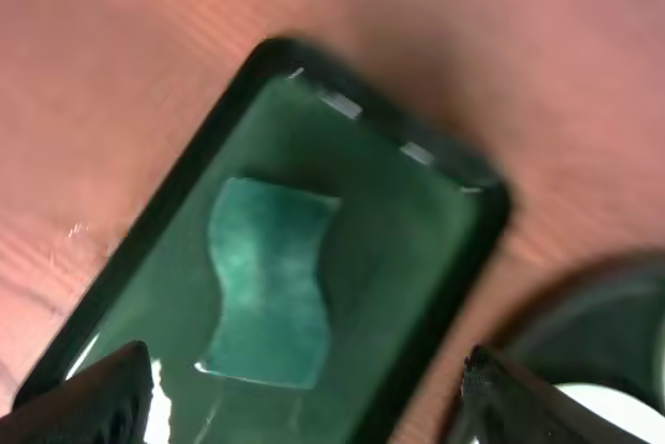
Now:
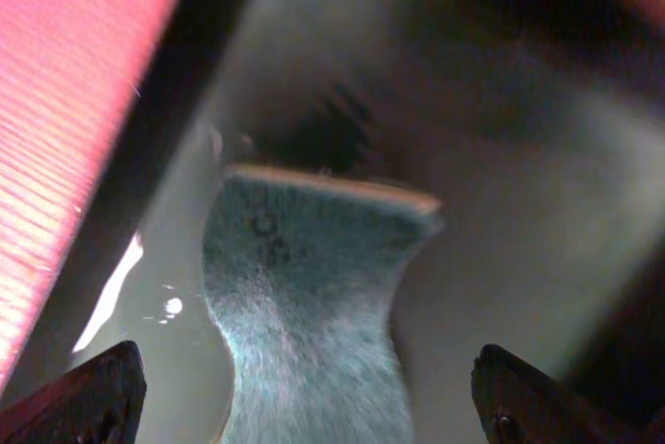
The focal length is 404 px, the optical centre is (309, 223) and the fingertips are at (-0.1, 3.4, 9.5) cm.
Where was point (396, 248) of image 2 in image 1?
[315, 218]
